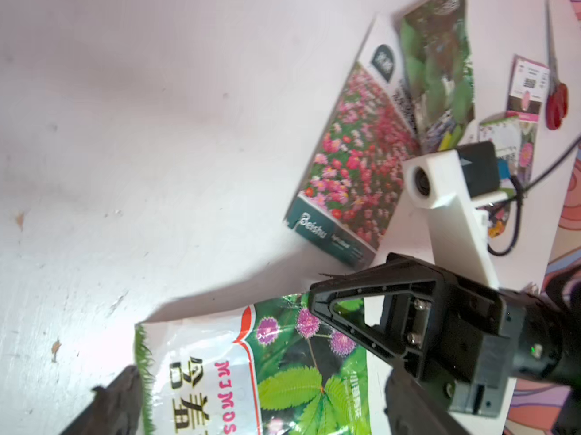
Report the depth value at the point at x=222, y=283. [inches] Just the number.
7.3
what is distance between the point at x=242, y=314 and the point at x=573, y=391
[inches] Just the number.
9.3
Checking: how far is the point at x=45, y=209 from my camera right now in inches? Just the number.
4.8
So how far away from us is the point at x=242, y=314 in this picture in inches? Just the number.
7.4
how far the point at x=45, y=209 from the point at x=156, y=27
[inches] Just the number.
3.9
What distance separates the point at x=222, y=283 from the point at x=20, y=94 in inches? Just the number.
5.3
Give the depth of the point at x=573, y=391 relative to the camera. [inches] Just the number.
9.0
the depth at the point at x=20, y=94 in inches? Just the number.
4.4
